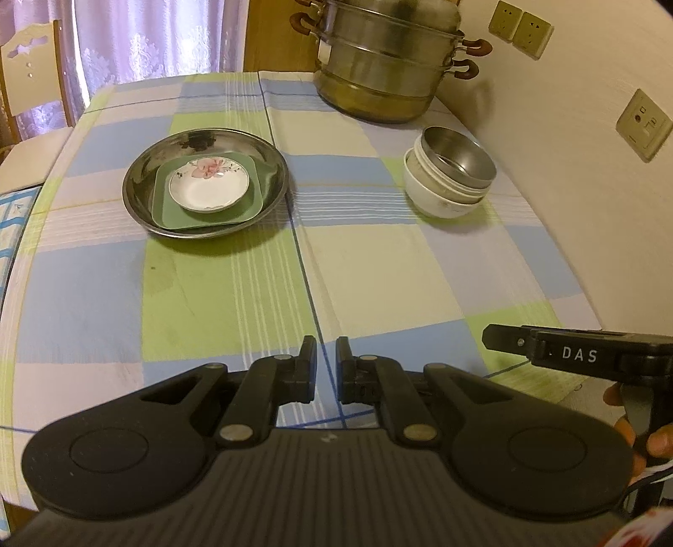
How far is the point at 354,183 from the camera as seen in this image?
17.78 inches

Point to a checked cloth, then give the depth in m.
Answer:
(336, 261), 0.366 m

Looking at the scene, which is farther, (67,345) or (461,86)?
(461,86)

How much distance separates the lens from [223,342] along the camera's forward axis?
0.287 meters

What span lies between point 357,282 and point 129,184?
31.0cm

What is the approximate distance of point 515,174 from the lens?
1.846 ft

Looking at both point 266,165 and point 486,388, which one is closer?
point 486,388

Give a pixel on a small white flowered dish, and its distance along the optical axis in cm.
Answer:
(208, 188), 38.7 cm

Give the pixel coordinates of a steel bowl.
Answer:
(458, 162)

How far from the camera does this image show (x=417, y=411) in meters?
0.069

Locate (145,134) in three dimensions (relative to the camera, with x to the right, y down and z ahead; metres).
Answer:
(-0.316, -0.229, 0.441)

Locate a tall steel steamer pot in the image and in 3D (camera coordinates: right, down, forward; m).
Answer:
(387, 63), at (0.101, -0.349, 0.452)

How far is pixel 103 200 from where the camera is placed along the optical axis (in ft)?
1.145

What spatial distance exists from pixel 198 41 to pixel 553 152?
153.5 cm

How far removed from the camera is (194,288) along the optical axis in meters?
0.311

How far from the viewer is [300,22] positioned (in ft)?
1.609

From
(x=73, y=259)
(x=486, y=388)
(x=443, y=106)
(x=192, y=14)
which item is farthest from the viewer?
(x=192, y=14)

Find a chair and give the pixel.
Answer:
(33,71)

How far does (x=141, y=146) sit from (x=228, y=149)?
0.529 ft

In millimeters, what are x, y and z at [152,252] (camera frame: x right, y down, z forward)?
(-204, -17, 324)

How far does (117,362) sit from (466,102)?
33.36 inches

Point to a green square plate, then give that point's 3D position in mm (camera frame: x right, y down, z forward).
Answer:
[168,210], at (-203, -72, 357)

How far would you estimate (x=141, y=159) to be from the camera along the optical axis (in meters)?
0.356
